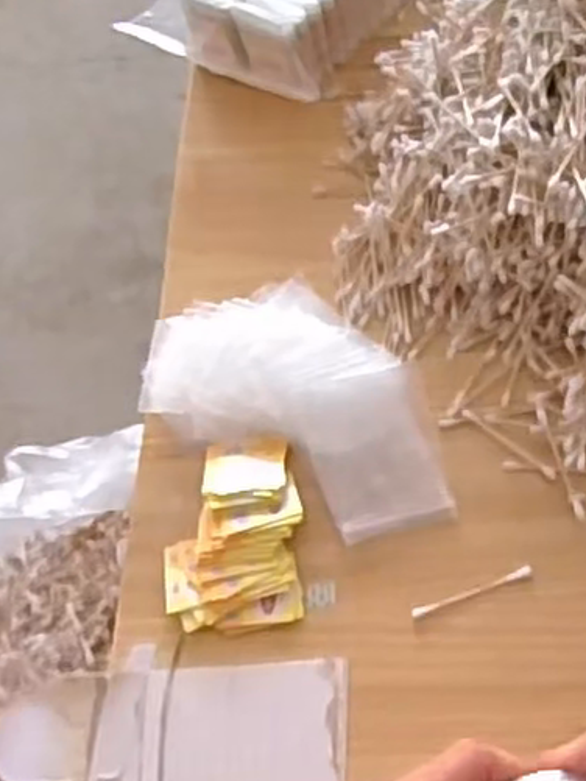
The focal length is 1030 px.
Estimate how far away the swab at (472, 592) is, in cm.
54.6
